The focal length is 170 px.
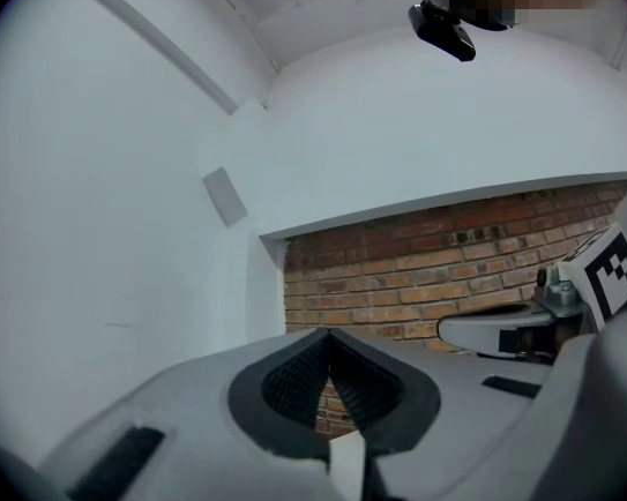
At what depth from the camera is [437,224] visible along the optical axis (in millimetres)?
530

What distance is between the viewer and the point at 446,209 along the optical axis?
0.52 metres

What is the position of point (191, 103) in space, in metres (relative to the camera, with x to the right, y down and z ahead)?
(-0.570, -0.654, 0.552)

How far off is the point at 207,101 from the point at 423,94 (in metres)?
1.02

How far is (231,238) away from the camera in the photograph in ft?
2.29

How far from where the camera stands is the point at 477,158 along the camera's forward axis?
37.1 cm

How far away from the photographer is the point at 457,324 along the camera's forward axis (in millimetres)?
113

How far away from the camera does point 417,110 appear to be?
1.629 ft

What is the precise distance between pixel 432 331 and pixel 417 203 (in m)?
0.42

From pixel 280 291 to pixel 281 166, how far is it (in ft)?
1.82

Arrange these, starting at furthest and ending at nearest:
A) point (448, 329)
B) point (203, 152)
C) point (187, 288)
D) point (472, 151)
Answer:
point (203, 152) > point (187, 288) > point (472, 151) > point (448, 329)

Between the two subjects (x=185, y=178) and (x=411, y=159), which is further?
(x=185, y=178)

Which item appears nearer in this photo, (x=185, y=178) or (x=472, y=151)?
(x=472, y=151)

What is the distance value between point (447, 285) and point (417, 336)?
196 millimetres

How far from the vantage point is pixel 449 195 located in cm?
42.0

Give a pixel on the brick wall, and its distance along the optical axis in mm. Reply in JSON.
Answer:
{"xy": [420, 273], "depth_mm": 528}

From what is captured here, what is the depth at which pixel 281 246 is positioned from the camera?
0.81m

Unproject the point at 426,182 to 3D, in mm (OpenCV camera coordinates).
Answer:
(340, -204, 441)
